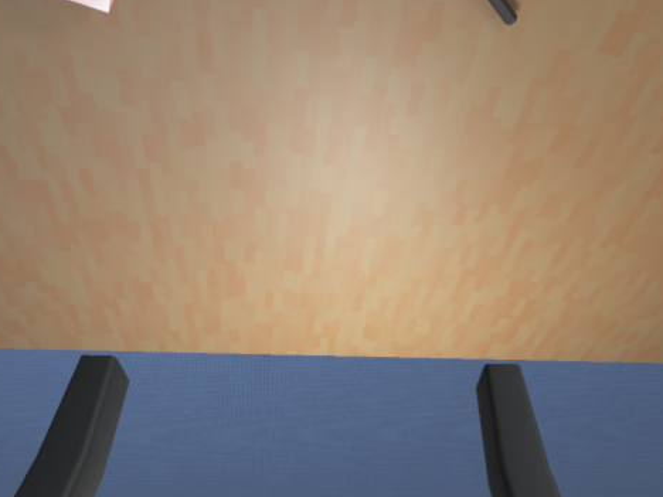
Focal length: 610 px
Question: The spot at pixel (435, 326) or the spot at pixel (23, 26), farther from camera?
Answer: The spot at pixel (435, 326)

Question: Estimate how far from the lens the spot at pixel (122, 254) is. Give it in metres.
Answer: 0.635 metres

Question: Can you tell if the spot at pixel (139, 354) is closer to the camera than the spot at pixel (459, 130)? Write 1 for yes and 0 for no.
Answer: 0

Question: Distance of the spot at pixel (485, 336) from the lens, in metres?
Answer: 0.784 metres

